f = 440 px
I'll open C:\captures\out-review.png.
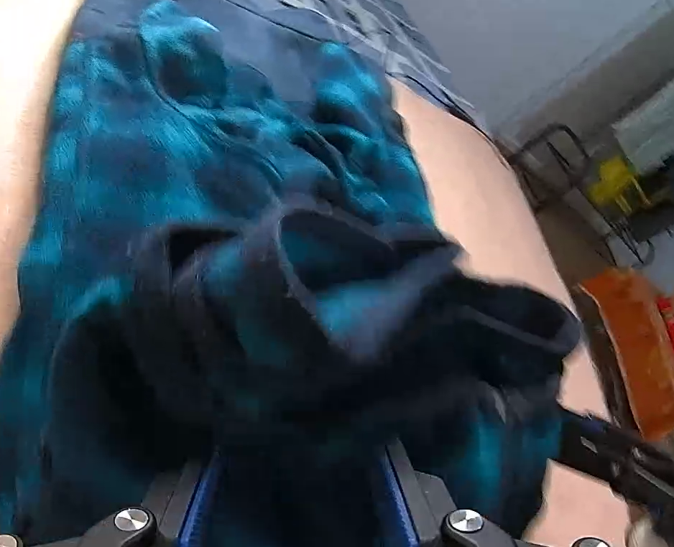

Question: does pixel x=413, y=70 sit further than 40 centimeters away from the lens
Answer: Yes.

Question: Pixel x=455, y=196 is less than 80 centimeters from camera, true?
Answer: Yes.

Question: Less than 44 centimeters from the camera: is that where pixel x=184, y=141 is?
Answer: Yes.

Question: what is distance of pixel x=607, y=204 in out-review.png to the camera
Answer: 216 centimeters.

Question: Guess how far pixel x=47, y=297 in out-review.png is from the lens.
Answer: 13 centimeters.

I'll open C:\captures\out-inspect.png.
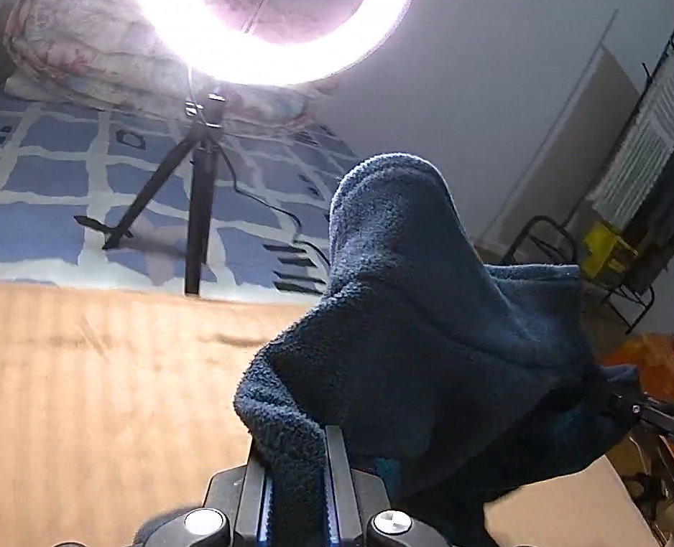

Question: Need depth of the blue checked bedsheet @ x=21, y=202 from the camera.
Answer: 43 centimeters.

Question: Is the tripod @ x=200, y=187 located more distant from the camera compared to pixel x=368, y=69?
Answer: No.

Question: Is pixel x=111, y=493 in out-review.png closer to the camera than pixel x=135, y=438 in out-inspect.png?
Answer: Yes.

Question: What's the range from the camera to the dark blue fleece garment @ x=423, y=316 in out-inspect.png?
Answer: 14 centimeters.

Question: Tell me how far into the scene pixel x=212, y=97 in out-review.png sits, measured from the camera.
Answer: 24 centimeters.

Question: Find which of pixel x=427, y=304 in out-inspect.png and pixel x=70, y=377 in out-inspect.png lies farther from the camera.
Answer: Pixel x=70, y=377 in out-inspect.png.

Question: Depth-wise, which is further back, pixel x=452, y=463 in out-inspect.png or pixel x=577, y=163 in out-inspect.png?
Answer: Pixel x=577, y=163 in out-inspect.png.

